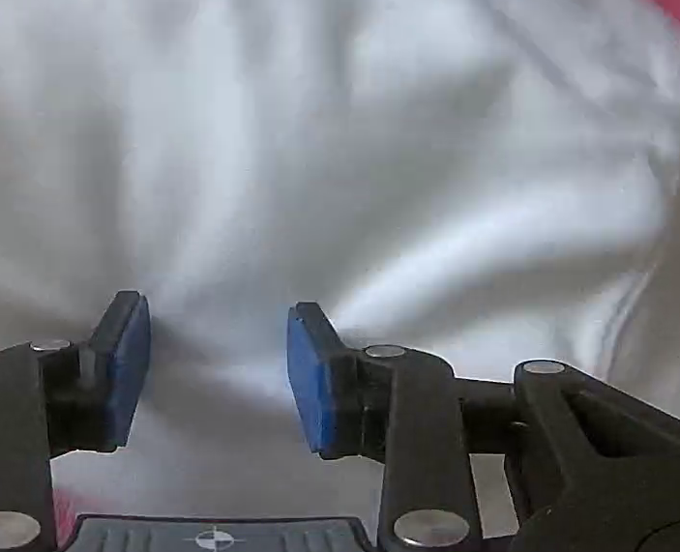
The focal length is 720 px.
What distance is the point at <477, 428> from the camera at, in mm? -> 102 mm.
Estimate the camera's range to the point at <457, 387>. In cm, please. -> 10.6 cm.
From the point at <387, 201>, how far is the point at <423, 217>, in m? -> 0.011 m.
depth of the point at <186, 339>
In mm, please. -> 171 mm.
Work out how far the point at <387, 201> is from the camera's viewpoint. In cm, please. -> 19.8 cm.
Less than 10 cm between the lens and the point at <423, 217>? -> No.
